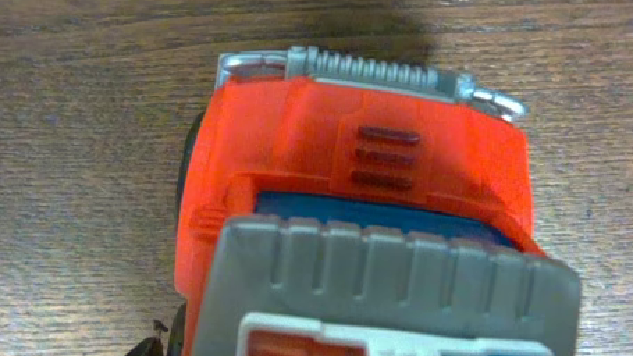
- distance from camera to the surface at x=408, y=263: 5.8 centimeters
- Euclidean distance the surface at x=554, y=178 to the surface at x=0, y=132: 13.5 centimeters
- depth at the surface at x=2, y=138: 10.1 centimeters
